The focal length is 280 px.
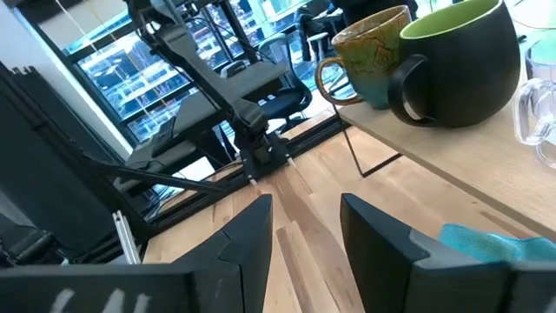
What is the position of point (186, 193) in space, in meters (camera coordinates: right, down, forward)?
(-0.284, 0.108, 0.817)

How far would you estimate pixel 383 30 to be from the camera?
33.3 cm

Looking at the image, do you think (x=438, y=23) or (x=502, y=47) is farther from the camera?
(x=438, y=23)

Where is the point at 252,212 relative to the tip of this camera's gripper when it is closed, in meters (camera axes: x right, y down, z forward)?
(-0.020, -0.002, -0.025)

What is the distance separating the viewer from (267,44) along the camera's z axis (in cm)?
339.0

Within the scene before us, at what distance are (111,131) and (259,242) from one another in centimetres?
385.4

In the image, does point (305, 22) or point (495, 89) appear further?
point (305, 22)

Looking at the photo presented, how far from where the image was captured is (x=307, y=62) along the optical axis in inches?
140.97

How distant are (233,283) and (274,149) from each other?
2.305ft

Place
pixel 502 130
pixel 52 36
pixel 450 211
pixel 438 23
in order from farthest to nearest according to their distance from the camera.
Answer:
pixel 52 36 > pixel 450 211 > pixel 438 23 > pixel 502 130

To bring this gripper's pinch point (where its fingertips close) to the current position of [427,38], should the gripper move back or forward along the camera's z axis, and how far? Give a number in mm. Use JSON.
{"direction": "forward", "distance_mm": 141}

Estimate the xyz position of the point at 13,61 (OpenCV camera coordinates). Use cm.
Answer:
(-267.7, -94.1, 275.2)

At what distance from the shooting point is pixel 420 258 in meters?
0.059

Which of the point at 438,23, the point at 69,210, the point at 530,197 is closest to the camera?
the point at 530,197

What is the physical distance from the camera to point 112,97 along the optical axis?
3.314 m

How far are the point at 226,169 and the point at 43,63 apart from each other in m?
3.229

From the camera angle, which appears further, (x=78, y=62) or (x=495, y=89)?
(x=78, y=62)

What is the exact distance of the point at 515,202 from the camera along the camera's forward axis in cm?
20.3

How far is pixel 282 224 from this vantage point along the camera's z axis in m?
0.540

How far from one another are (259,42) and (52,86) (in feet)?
7.600

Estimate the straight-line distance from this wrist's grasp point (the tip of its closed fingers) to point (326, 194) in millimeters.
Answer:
460

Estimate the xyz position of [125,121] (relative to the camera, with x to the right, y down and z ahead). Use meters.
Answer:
(-1.953, -0.435, 3.442)

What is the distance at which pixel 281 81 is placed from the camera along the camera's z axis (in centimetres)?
105.1

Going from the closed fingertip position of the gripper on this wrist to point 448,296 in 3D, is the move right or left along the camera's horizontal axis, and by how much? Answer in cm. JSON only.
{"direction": "right", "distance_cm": 1.8}

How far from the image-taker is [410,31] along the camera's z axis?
0.298 meters

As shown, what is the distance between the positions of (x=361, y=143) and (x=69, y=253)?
833 mm

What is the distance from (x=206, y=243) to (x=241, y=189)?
675 mm
